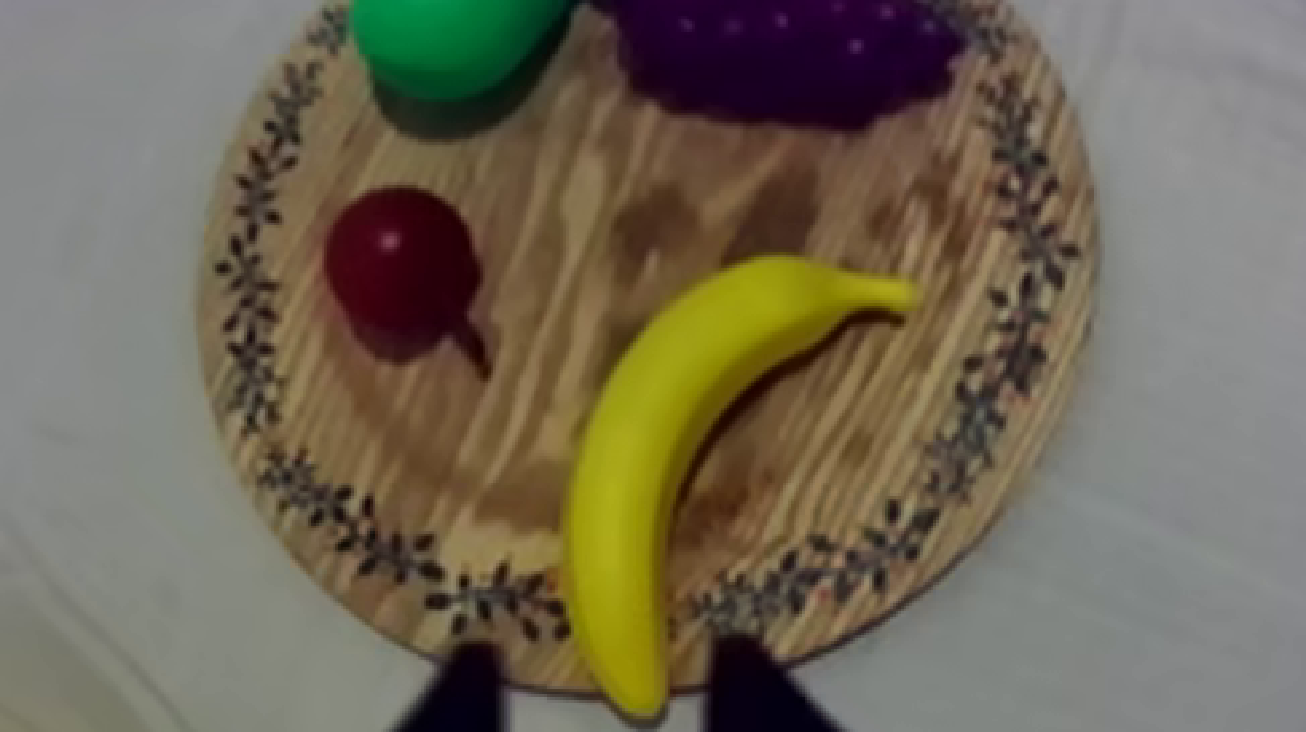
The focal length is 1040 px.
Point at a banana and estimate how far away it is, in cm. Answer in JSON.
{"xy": [669, 438], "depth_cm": 30.5}
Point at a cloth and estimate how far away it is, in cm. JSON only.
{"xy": [12, 424], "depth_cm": 41.8}
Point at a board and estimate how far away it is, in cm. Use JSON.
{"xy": [843, 492], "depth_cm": 32.1}
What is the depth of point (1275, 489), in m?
0.288
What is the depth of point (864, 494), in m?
0.318
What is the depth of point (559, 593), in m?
0.333
